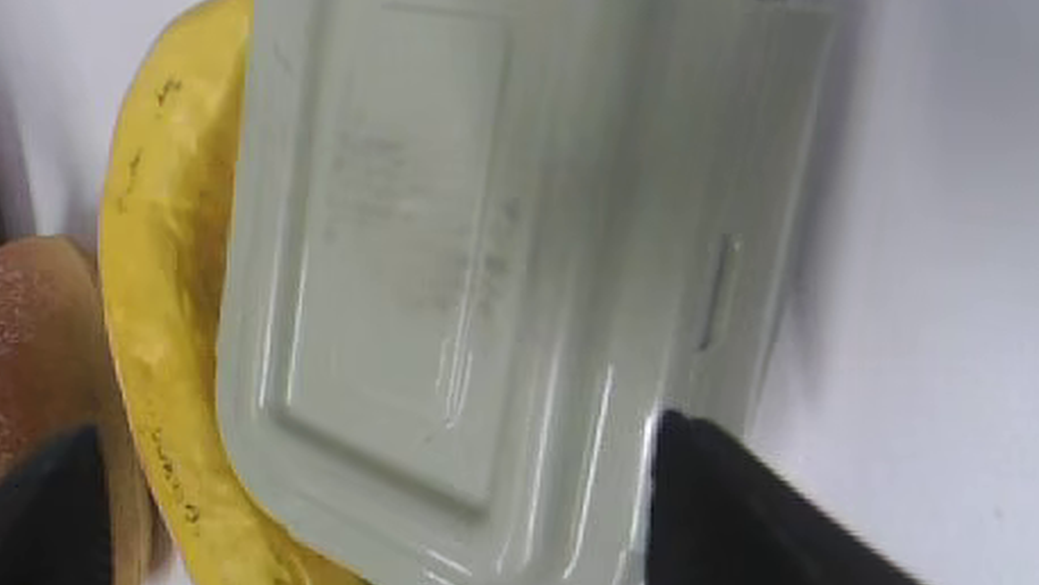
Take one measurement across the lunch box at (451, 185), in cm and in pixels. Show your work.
Physical size ≈ 10.2 cm
Opposite edges: (240, 145), (789, 250)
Apparent size = sqrt((789 - 240)^2 + (250 - 145)^2) = 559 px
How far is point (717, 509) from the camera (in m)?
0.10
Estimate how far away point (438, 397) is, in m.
0.19
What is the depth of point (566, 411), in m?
0.17
